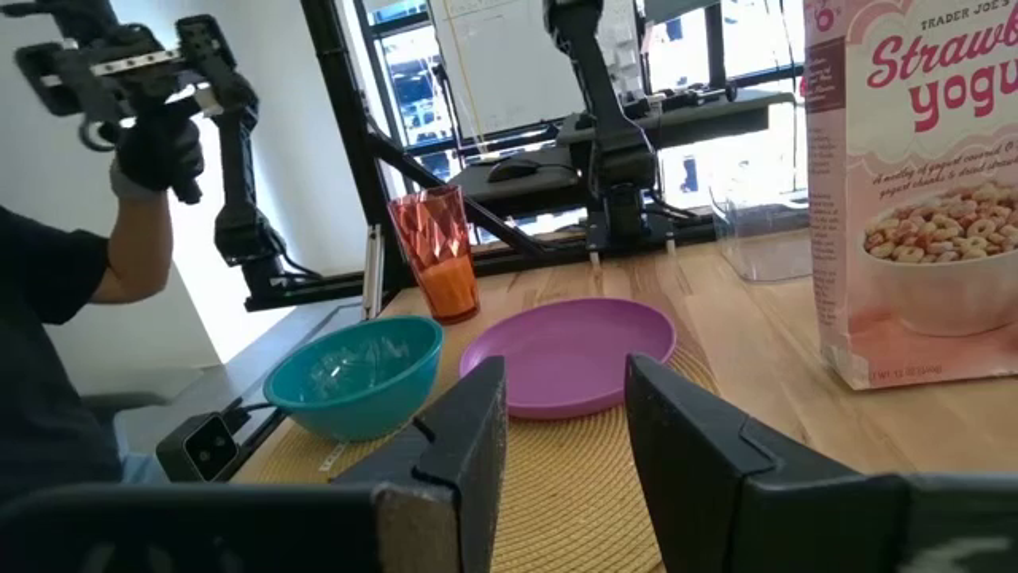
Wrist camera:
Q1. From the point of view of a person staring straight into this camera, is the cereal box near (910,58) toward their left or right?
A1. Left.

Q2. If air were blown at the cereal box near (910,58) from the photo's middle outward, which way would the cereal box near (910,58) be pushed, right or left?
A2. Right.

